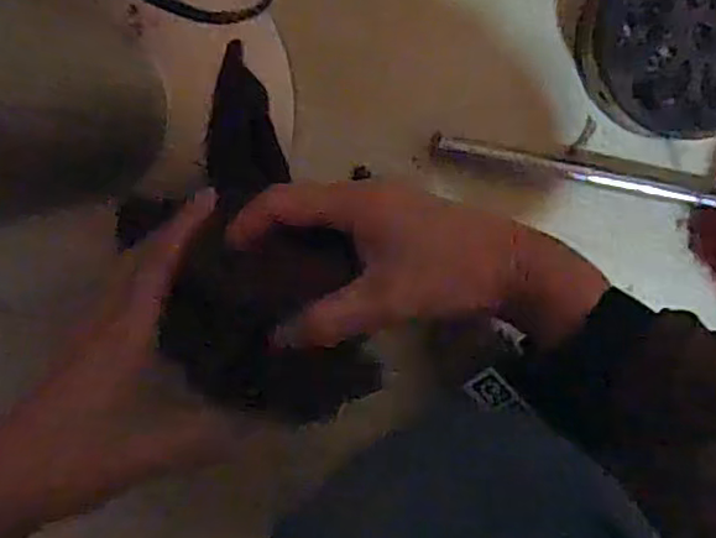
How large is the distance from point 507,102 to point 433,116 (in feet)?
0.20

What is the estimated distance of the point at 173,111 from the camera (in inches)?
21.15

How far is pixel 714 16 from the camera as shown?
1.664 feet

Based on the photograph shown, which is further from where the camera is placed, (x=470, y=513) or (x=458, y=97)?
(x=458, y=97)

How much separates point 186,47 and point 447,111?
0.21 metres

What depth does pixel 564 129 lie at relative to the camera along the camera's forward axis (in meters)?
0.58

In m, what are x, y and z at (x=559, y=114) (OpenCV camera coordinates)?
(0.158, -0.121, 0.576)

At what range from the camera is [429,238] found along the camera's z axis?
33.2cm

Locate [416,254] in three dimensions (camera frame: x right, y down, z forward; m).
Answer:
(0.026, -0.007, 0.330)

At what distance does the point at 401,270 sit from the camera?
32.9 centimetres

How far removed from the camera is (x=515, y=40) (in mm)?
576

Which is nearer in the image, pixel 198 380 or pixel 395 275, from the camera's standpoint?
pixel 395 275

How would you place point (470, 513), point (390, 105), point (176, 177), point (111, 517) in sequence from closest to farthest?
1. point (470, 513)
2. point (111, 517)
3. point (176, 177)
4. point (390, 105)

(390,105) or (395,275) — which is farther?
(390,105)

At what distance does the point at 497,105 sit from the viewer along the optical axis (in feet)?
1.93

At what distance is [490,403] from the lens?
32.4 centimetres

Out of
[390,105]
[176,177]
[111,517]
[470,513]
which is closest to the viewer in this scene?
[470,513]

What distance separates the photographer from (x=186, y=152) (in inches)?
21.54

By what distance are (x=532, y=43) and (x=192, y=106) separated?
10.37 inches

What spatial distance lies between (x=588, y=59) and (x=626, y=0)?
0.175ft

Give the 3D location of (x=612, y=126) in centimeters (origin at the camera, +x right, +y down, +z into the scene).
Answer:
(19.7, -11.0, 56.8)

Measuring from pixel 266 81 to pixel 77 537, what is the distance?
33.3cm

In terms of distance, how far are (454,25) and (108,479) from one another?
41.4 cm
